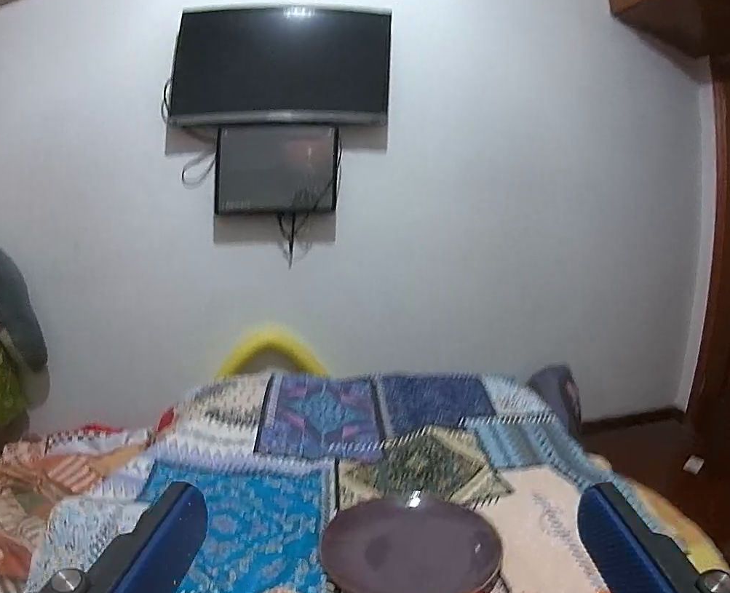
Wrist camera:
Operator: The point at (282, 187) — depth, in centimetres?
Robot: The depth is 139.5 centimetres.
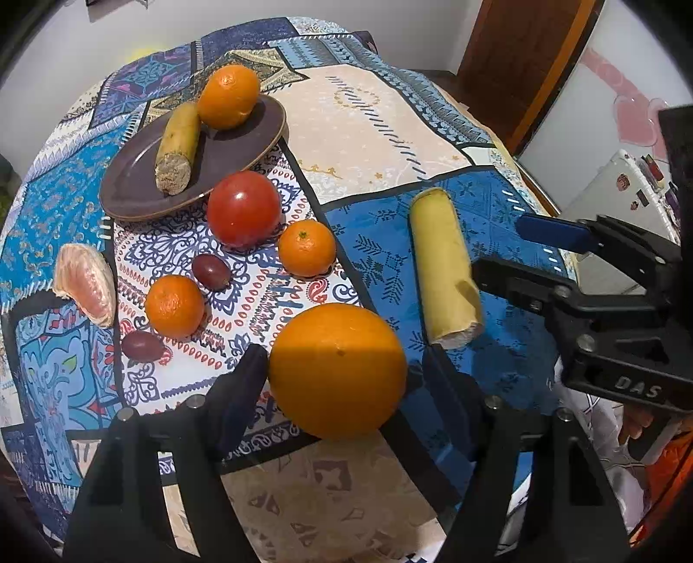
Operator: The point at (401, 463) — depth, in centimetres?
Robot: The depth is 11.0 centimetres.
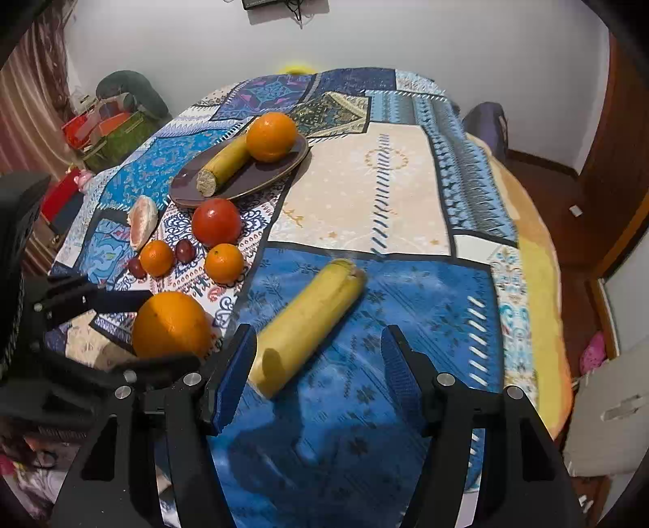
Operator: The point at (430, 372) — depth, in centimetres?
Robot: The depth is 7.4 centimetres.
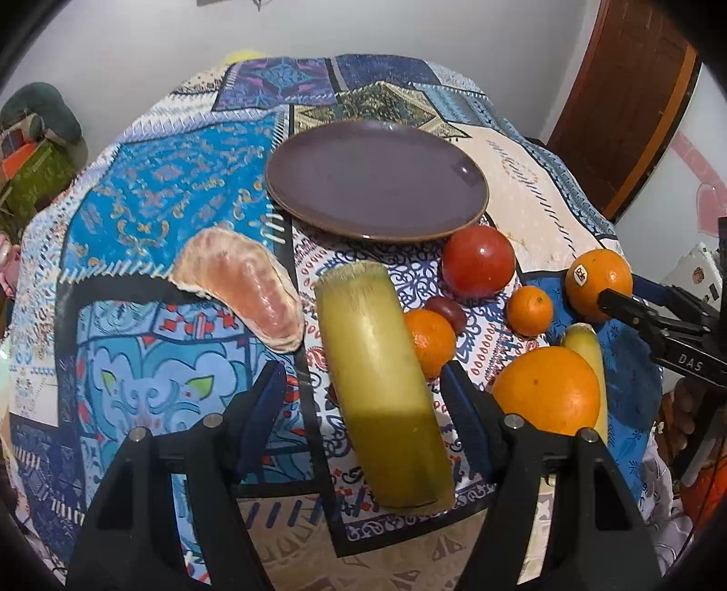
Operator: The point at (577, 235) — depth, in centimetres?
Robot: The depth is 24.5 centimetres.
